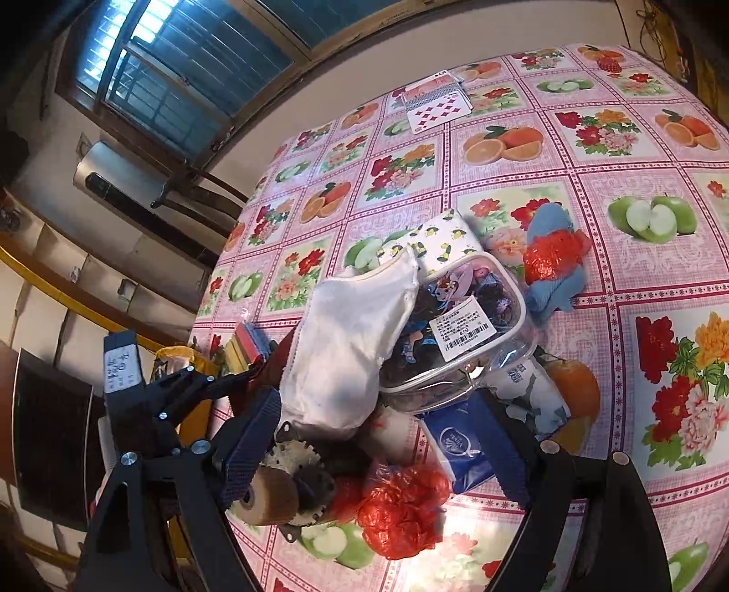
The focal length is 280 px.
Report the depth difference of the point at (493,99) with respect to the point at (291,402). [meters] Number only.
=> 0.104
I'd like the distance from the camera to the point at (183,176). [meters] Number only.
=> 1.044
What depth would a depth sensor at the camera report for the blue cloth at pixel (551,291)? [meters] Number only.
=> 0.134
What's the distance to the blue tissue pack at pixel (460,446) from the camera position? [meters] Number only.
=> 0.129
What distance separates the lemon-print pack at pixel (447,237) from the camera? [meters] Number only.
=> 0.184
Between the crumpled red plastic bag at pixel (401,509) and the point at (465,261), what's closest to the camera?
=> crumpled red plastic bag at pixel (401,509)
Could you work out the distance between the lemon-print pack at pixel (447,237) and the blue tissue pack at pixel (460,446)? [meters] Number only.
=> 0.134
Guess how far the point at (327,195) is from the lens. [meters] Number only.
=> 0.368
